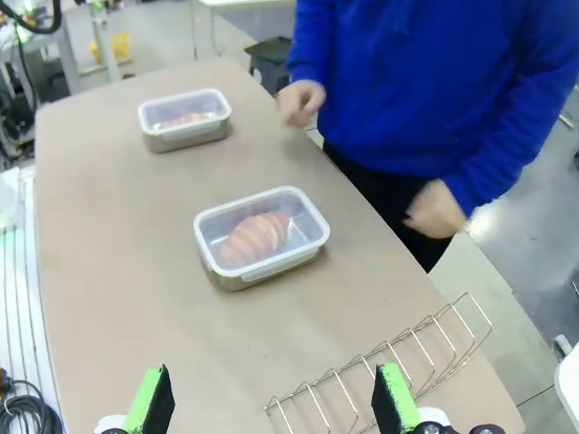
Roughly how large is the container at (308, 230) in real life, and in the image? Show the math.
Actual size ≈ 19.7 cm
Edges: (202, 256), (323, 216)
Size in the image = √((323 - 202)² + (256 - 216)²) = 127 px
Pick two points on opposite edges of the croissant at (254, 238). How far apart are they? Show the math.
Actual size ≈ 12.1 cm
Edges: (219, 250), (287, 227)
Size in the image = √((287 - 219)² + (250 - 227)²) = 72 px
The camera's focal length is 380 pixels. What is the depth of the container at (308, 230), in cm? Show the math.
Depth = focal length · actual size / size in the image = 380 · 19.7 / 127 = 58.9 cm
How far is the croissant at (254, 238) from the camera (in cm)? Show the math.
Depth = focal length · actual size / size in the image = 380 · 12.1 / 72 = 63.9 cm
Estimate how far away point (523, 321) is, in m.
1.470
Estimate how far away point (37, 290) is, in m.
0.735
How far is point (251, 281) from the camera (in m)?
0.566
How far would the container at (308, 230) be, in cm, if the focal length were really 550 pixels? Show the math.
Depth = focal length · actual size / size in the image = 550 · 19.7 / 127 = 85.3 cm
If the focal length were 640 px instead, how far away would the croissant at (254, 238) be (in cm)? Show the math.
Depth = focal length · actual size / size in the image = 640 · 12.1 / 72 = 107.6 cm
